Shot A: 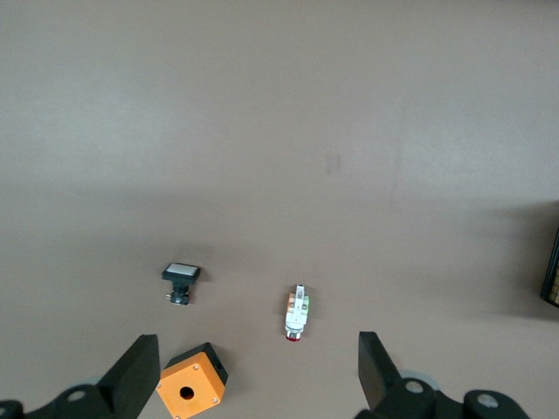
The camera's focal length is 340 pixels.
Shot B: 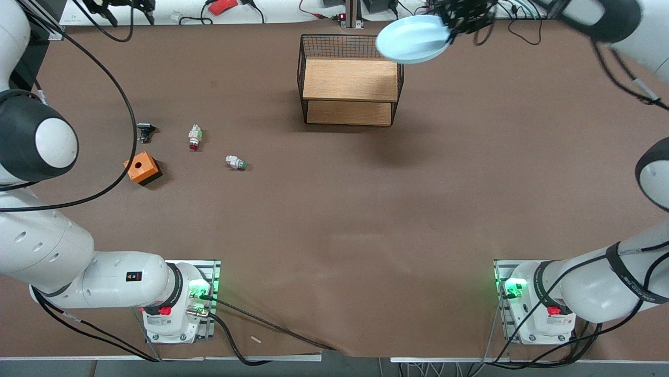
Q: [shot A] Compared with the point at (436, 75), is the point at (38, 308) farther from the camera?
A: yes
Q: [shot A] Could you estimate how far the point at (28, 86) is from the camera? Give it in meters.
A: The depth is 0.507 meters.
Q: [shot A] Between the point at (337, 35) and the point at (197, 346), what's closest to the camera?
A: Should be the point at (337, 35).
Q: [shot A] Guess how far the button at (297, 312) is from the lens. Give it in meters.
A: Somewhere near 0.503 meters.
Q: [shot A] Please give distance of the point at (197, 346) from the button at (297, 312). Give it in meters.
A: Approximately 0.183 meters.
